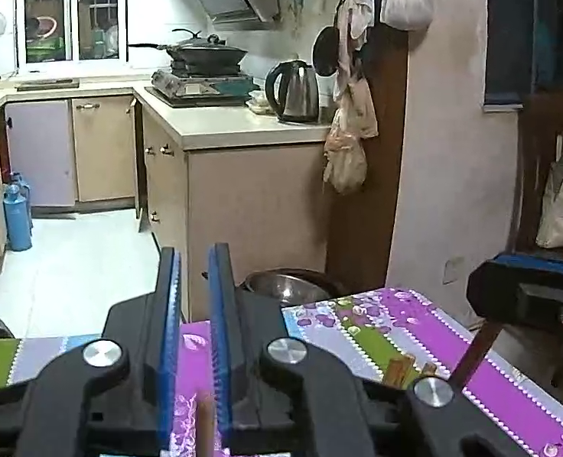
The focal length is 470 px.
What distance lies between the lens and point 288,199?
5.189ft

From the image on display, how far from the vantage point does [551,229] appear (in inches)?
61.72

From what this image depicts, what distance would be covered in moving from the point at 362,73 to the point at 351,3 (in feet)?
0.686

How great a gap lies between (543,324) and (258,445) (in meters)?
0.093

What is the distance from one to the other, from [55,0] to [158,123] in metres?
1.753

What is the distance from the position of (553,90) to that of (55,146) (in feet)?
8.628

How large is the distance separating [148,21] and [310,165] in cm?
201.1

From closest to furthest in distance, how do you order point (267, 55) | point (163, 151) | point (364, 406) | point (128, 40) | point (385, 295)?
point (364, 406) < point (385, 295) < point (163, 151) < point (267, 55) < point (128, 40)

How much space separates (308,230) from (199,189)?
442mm

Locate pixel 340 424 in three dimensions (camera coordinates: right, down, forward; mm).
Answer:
(10, 30, 67)

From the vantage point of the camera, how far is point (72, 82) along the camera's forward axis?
2.595 m

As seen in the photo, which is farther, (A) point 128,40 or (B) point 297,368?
(A) point 128,40

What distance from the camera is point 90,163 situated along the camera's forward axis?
261.2 centimetres

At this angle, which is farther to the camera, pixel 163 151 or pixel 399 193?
pixel 163 151

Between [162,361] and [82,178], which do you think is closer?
[162,361]

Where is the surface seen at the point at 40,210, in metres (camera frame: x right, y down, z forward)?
(-1.462, -0.077, 2.617)

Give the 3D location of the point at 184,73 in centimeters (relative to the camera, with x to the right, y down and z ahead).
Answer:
(-43.3, -70.2, 202.4)

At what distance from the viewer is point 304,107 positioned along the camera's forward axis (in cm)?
159.3

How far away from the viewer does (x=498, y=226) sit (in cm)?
167.5

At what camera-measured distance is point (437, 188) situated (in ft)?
4.761

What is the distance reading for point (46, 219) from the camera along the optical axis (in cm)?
262.2

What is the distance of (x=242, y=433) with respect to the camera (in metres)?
0.072

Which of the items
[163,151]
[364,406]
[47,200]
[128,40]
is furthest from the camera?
[128,40]
